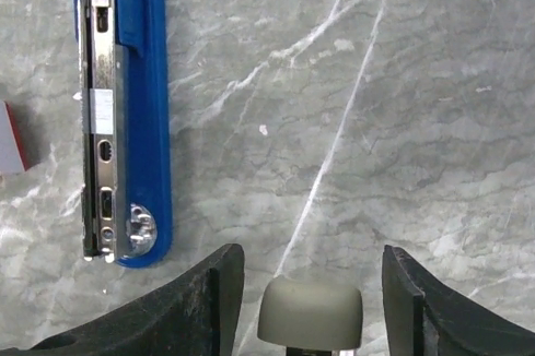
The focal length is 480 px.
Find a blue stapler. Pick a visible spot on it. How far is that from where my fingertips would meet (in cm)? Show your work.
Where the fingertips would meet: at (312, 257), depth ~ 14.9 cm
Blue stapler: at (119, 8), depth ~ 19.6 cm
Ahead = object depth - fingertip depth = 19.6 - 14.9 = 4.7 cm
Right of the fingertips ~ -8.2 cm
Down from the fingertips ~ -9.8 cm
Distance = sqrt(ahead**2 + right**2 + down**2) = sqrt(4.7**2 + (-8.2)**2 + (-9.8)**2) = 13.6 cm
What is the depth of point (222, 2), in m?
0.22
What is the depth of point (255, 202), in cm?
23.5
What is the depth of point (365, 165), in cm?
22.8
